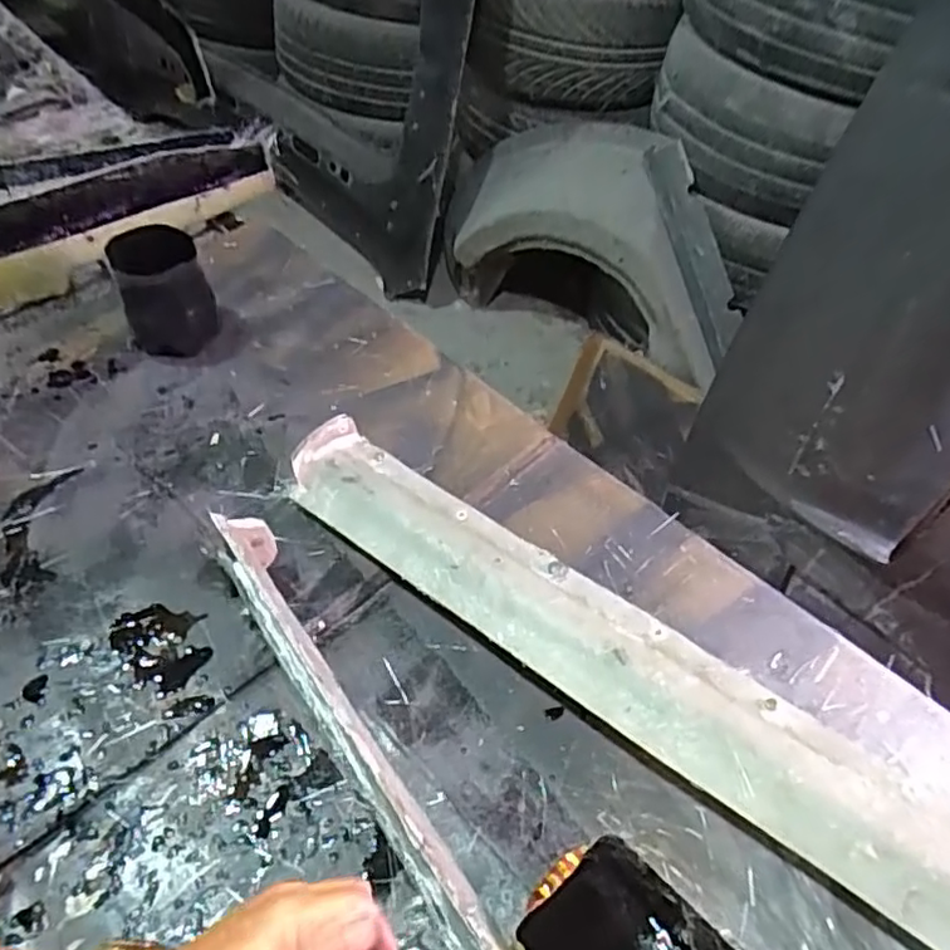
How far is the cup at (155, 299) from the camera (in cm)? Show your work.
Edge pixels: (142, 226), (189, 357)
Actual size ≈ 16.4 cm
Size in pixels = √((189 − 142)² + (357 − 226)²) = 139 px
Focal length ≈ 720 px
Distance from the camera = focal length × actual size / size in pixels = 720 × 16.4 / 139 = 84.9 cm
